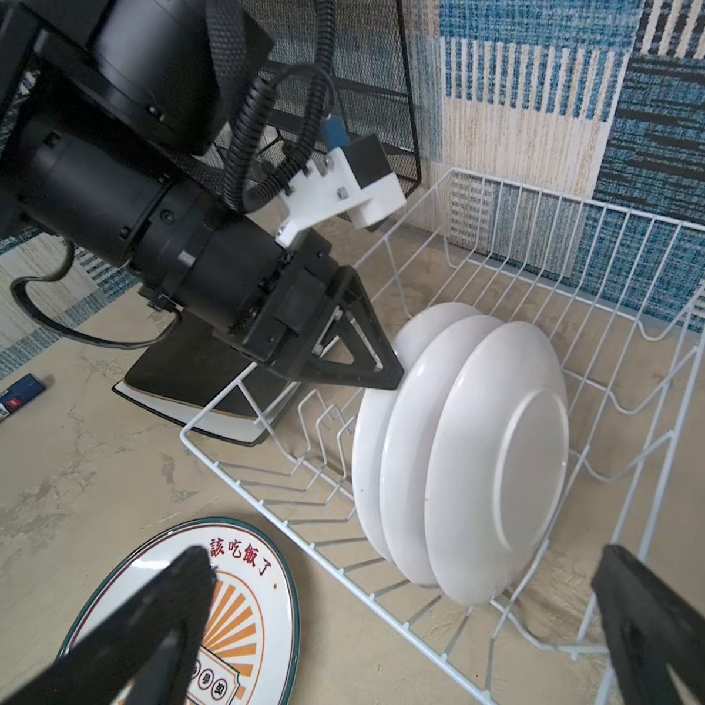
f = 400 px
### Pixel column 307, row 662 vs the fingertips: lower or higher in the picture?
lower

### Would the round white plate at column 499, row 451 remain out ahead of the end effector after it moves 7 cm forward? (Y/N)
Y

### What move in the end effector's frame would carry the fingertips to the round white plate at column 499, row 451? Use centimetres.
right 6.3 cm, then down 8.2 cm, then forward 13.6 cm

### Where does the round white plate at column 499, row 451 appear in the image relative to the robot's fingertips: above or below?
above

